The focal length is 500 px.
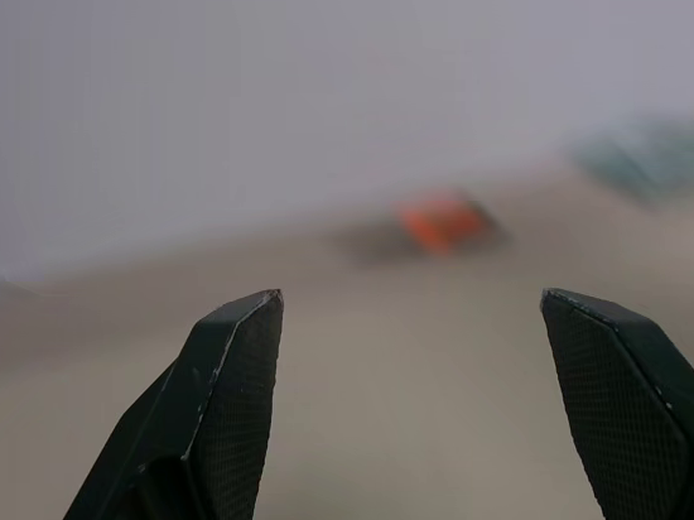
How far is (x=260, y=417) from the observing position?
3.40 inches

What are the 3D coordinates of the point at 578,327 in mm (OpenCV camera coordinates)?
(41, 12, 86)

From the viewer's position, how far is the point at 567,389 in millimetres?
93

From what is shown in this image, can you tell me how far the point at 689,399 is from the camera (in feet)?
0.201

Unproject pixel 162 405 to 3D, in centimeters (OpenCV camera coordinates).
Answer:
(-2.4, 1.9, 6.5)

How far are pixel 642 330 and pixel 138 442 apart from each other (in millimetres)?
72

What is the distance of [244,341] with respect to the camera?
7.9cm

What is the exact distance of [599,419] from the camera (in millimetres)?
78

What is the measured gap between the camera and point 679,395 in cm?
6.2

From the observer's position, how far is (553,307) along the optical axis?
10.0 centimetres

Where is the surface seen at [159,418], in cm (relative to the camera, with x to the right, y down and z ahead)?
(-2.3, 2.0, 6.3)

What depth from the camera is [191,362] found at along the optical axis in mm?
71

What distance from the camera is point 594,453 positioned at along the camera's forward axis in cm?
8.0
